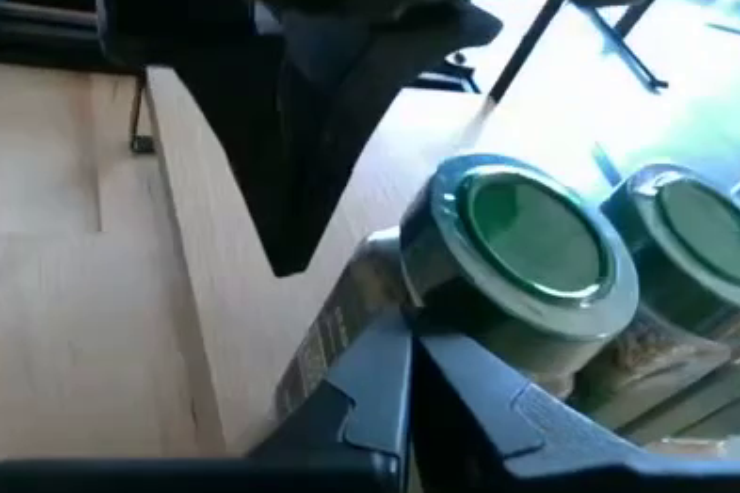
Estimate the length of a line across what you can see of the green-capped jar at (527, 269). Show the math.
Actual size ≈ 4.2 cm
Opposite edges: (418, 197), (619, 330)
Size in pixels = √((619 − 418)² + (330 − 197)²) = 241 px
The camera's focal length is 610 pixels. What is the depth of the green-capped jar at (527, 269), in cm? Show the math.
Depth = focal length × actual size ÷ size in pixels = 610 × 4.2 ÷ 241 = 10.6 cm
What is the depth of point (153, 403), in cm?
22.0
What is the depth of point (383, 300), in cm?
12.2
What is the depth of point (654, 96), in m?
2.590
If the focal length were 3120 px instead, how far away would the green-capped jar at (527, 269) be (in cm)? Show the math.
Depth = focal length × actual size ÷ size in pixels = 3120 × 4.2 ÷ 241 = 54.4 cm
